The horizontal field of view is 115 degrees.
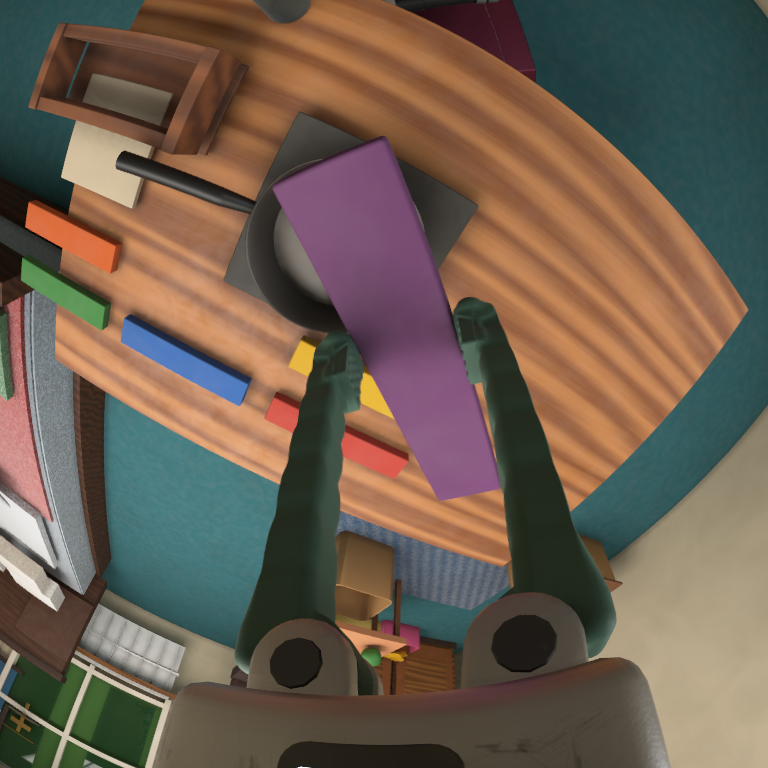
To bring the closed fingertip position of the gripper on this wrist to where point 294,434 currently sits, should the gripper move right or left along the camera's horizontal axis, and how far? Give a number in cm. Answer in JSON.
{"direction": "left", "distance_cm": 3.8}

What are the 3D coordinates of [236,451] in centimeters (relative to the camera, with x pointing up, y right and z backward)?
(-11.3, -24.6, -59.8)

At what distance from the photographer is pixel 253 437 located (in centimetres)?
58.0

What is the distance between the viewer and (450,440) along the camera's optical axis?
0.692 feet

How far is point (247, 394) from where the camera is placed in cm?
53.9

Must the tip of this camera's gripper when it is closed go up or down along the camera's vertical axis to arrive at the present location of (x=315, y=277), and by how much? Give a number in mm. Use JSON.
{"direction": "up", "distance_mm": 101}

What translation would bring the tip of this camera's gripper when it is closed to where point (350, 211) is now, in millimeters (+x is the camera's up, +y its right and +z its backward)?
(43, -23, 43)

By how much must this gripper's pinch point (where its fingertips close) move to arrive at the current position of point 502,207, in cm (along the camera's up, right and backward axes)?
(18.3, 12.5, -21.9)

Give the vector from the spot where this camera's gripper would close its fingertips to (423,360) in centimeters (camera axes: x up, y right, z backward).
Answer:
(-0.9, 0.8, -0.2)

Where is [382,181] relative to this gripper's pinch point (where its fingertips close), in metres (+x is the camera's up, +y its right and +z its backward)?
(0.051, -0.011, 0.051)

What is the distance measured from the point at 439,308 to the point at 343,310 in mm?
40

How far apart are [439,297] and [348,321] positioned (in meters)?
0.040

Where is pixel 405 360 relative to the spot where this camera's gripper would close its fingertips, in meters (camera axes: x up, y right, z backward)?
(-0.009, -0.001, -0.002)

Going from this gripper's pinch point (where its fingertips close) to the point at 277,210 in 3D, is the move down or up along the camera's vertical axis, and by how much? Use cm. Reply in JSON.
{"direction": "up", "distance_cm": 16.7}

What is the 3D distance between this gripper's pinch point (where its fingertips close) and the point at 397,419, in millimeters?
48

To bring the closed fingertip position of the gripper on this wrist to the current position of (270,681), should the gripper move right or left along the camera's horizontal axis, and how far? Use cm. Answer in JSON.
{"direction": "left", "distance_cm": 2.8}

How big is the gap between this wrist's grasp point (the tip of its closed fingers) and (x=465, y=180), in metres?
0.305

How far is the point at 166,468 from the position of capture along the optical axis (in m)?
1.778

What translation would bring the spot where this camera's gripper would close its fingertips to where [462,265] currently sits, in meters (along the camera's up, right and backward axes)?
(0.121, 0.082, -0.258)

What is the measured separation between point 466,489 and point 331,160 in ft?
0.687
